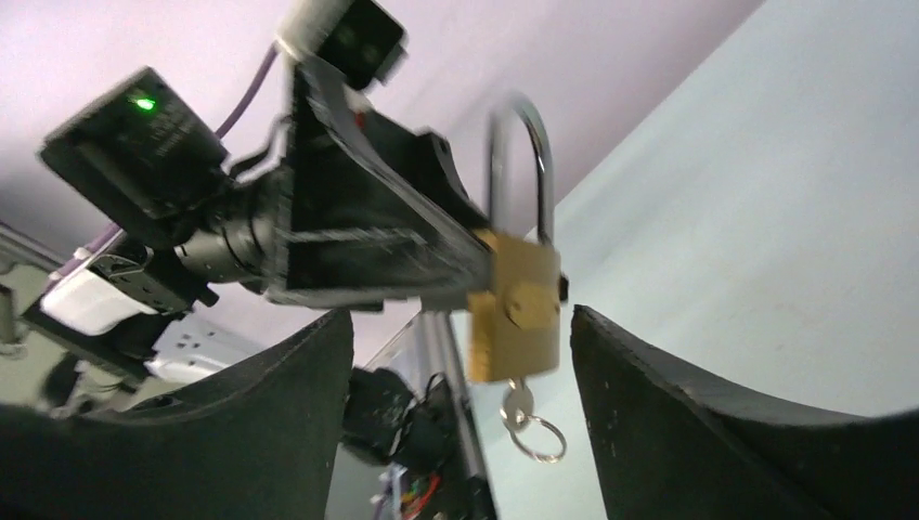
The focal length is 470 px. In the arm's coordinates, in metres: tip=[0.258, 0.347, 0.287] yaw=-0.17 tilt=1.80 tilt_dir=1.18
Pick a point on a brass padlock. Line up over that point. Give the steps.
Brass padlock: at (515, 309)
Spot straight below the gripper: (487, 336)
Offset right in the picture ~ 0.009 m
Offset up in the picture ~ 0.010 m
Picture right, in the arm's axes = (cos(yaw), sin(yaw)) = (cos(-0.17), sin(-0.17)) = (0.986, -0.169)
Picture up, in the arm's axes = (-sin(yaw), cos(yaw)) = (0.169, 0.986)
Move = offset right * picture right + offset up * picture up = 0.009 * (0.986, -0.169) + 0.010 * (0.169, 0.986) = (0.011, 0.008) m
Goal = tip + move = (0.258, 0.347) + (0.011, 0.008) = (0.269, 0.355) m
Length of the move = sqrt(0.011**2 + 0.008**2) = 0.014 m
Lined up to begin with (within 0.02 m)? 0.014 < 0.02, so yes
